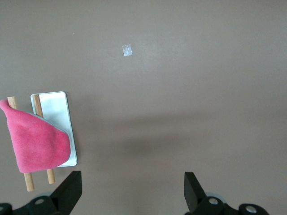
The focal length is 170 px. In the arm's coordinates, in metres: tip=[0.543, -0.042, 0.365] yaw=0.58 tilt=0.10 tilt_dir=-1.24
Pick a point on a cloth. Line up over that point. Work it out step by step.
Cloth: pixel (37, 143)
Going straight down, the gripper lands at: (144, 107)
Offset right in the image: about -0.259 m
Offset up in the image: about -0.061 m
Image right, in the arm's axes = (cos(yaw), sin(yaw)) = (cos(0.58), sin(0.58)) = (0.836, 0.548)
Image up, in the arm's axes = (-sin(yaw), cos(yaw)) = (-0.548, 0.836)
Move = offset right * image right + offset up * image up = -0.259 * (0.836, 0.548) + (-0.061) * (-0.548, 0.836) = (-0.183, -0.193) m
Goal = tip + move = (0.543, -0.042) + (-0.183, -0.193) = (0.360, -0.235) m
Distance to move = sqrt((-0.183)^2 + (-0.193)^2) = 0.266 m
Lined up before the move (within 0.02 m)? 0.266 >= 0.02, so no
